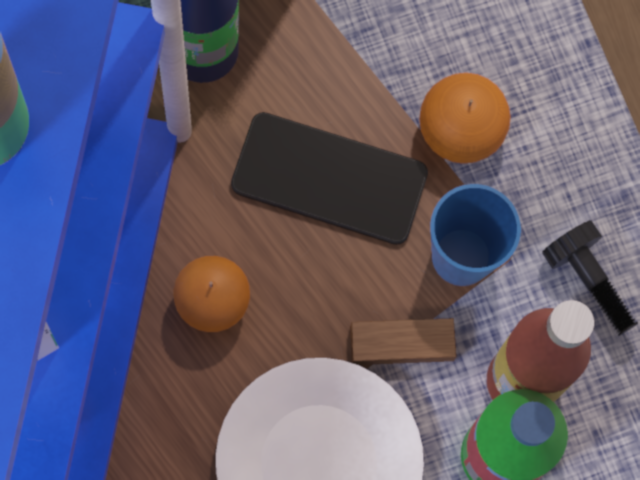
Is the cup seen at <473, 233> more than 4 meters from where the picture was taken? No.
How far away from the viewer does the bottle seen at <515, 438> sit? Answer in a sentence. I'd estimate 1.34 meters.
How much distance separates the camera from the block seen at <403, 341>? Tell me briefly. Approximately 1.48 meters.
Please tell me the depth of the surface at <597, 164> as seen from the camera. Tell me briefly. Depth: 1.55 meters.
How far away from the viewer does the surface at <203, 302> sit? Tell me briefly. Roughly 1.45 meters.
Guess how far the surface at <297, 458> is from the lens. Answer in a sentence. I'd say 1.47 meters.
Please compare the surface at <104, 22> and the surface at <482, 426> and say which is nearer to the camera. Answer in a sentence. Pretty sure it's the surface at <104, 22>.
In this image, which is closer: the surface at <81, 195> or the surface at <203, 155>? Answer in a sentence. It's the surface at <81, 195>.
